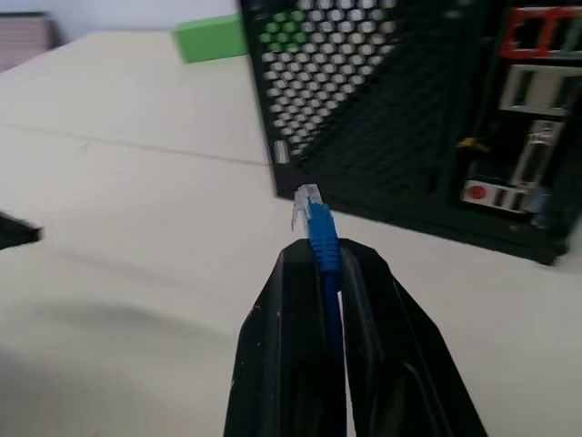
Question: Find out if the point at (377, 209) is farther than 20 inches from the camera
Answer: Nope

Question: 20 inches: is the point at (367, 182) farther than that from the camera?
Answer: Nope

Question: between the point at (387, 274) and the point at (275, 15) which is further from camera
Answer in a sentence.
Answer: As for the point at (387, 274) and the point at (275, 15), the farther away is the point at (275, 15).

Question: Distance of the point at (367, 182) relative to the point at (420, 196)? [inches] Answer in a sentence.
Answer: distance from the point at (420, 196) to the point at (367, 182) is roughly 1.3 inches

Question: distance from camera to the point at (420, 196)? [inches] Answer in a sentence.
Answer: The distance between the camera and the point at (420, 196) comes out to 8.8 inches.

Question: How far is the point at (520, 190) from where the picture was taken? [inches] Answer in a sentence.
Answer: The point at (520, 190) appears at a camera distance of 7.5 inches.

Question: What is the depth value of the point at (405, 158)? [inches] Answer in a sentence.
Answer: The distance from the camera to the point at (405, 158) is 8.3 inches.

Question: Distance, the point at (387, 274) to the point at (377, 209)? [inches] Answer in a sentence.
Answer: Going straight from the point at (387, 274) to the point at (377, 209) covers 6.9 inches.

